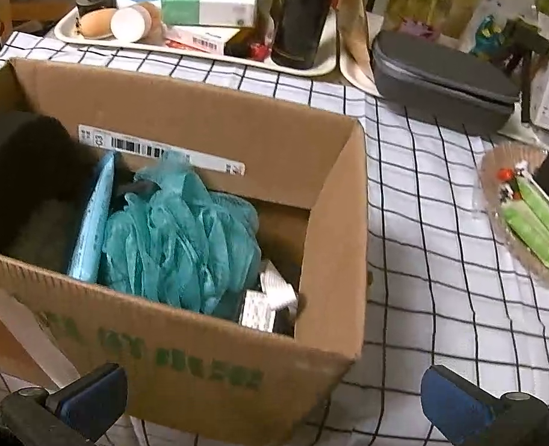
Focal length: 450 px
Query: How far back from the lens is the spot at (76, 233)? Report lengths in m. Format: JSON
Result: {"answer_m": 0.312}
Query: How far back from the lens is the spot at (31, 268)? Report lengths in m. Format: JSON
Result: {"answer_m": 0.169}
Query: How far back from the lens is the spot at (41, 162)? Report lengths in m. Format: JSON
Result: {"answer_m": 0.282}
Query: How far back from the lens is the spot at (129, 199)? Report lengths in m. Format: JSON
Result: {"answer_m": 0.295}
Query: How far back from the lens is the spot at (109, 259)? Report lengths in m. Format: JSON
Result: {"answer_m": 0.274}
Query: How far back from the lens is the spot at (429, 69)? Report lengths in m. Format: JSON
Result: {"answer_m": 0.546}
